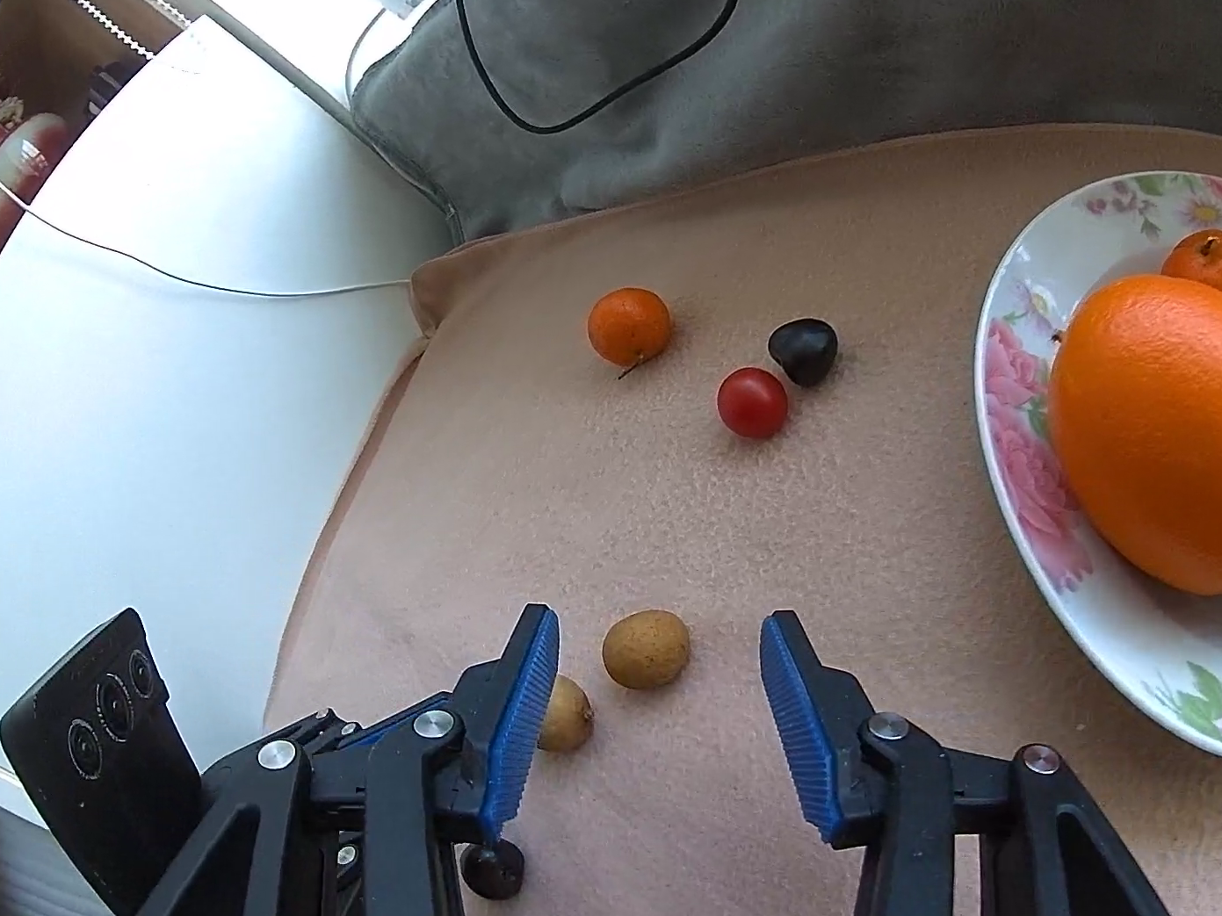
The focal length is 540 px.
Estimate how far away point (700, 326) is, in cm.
23.7
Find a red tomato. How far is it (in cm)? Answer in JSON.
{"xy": [754, 403], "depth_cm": 18.0}
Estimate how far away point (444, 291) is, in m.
0.406
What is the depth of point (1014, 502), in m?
0.102
